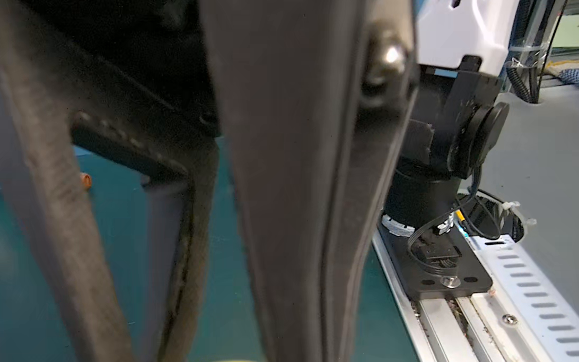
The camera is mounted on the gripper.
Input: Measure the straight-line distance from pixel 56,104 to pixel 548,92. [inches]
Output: 31.1
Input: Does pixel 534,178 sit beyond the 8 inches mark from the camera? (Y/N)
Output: Y
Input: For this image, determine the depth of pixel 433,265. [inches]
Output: 13.3
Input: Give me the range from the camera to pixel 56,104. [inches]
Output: 2.4
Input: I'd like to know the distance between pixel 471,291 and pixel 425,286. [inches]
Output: 1.5
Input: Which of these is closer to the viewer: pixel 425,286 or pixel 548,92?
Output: pixel 425,286
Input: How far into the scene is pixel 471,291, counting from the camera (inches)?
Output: 12.9
